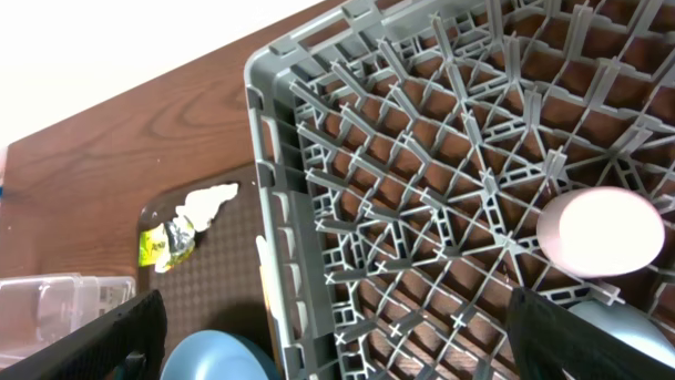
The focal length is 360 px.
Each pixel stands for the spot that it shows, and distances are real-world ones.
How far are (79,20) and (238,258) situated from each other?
401mm

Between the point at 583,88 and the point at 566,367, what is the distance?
1.171ft

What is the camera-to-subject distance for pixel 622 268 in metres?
0.23

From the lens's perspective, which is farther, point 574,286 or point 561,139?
point 561,139

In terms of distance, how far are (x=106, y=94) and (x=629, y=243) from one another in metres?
0.83

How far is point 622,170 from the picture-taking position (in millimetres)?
313

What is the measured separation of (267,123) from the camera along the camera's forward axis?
45.2 centimetres

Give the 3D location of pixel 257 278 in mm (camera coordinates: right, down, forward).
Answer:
(-106, 117, 477)

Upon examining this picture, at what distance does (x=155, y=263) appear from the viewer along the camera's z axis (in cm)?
56.2

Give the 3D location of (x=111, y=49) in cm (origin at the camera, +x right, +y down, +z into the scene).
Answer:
(-35.9, -22.4, 56.6)

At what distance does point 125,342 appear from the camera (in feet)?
0.24

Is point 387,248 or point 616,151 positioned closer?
point 616,151

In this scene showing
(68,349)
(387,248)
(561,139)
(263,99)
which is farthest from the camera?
(263,99)

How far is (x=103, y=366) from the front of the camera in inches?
2.59

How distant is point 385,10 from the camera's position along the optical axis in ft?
1.25

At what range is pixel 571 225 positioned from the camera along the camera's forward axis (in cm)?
24.6

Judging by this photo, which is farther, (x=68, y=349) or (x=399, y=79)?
(x=399, y=79)

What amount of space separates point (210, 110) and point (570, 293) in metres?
0.53

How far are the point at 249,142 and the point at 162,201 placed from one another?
188mm

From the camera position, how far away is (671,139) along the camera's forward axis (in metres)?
0.30

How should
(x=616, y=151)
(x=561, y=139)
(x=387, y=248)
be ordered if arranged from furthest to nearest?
1. (x=387, y=248)
2. (x=561, y=139)
3. (x=616, y=151)

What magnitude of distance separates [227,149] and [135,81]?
282 millimetres

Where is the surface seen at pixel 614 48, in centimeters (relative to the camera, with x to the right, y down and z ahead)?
(25.9, -13.3, 33.1)
